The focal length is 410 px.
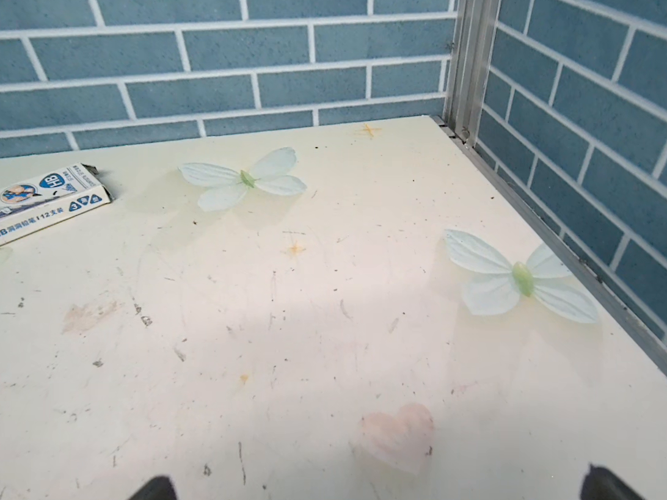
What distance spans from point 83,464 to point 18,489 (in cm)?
2.5

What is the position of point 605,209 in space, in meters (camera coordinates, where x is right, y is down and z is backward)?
(0.225, -0.031, -0.322)

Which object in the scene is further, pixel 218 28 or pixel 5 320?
pixel 218 28

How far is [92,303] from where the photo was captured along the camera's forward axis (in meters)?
0.273

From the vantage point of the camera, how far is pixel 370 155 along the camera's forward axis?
40.7cm

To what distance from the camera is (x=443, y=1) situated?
0.444 m

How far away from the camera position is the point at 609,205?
316mm

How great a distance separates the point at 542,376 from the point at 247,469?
6.27 inches

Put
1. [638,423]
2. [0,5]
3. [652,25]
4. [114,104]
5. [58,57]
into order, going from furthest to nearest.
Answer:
[114,104] > [58,57] > [0,5] > [652,25] > [638,423]

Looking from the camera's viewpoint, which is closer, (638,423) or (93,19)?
(638,423)

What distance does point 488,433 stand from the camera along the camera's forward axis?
0.197m

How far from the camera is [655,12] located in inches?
10.07

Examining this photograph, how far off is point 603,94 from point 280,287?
0.284 metres

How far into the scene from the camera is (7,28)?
0.390 m

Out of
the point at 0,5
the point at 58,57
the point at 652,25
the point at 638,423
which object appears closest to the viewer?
the point at 638,423

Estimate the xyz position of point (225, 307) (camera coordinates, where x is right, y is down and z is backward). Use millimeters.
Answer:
(-65, 34, -265)

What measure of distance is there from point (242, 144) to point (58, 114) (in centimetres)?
18.1

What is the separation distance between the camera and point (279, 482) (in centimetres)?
18.6

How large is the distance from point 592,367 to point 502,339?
0.050 meters

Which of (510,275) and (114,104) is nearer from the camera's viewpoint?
(510,275)

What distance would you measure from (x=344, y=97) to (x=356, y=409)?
1.199ft

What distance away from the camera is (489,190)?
1.167ft

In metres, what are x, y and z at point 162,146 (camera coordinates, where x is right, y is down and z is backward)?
(-0.166, -0.094, -0.428)
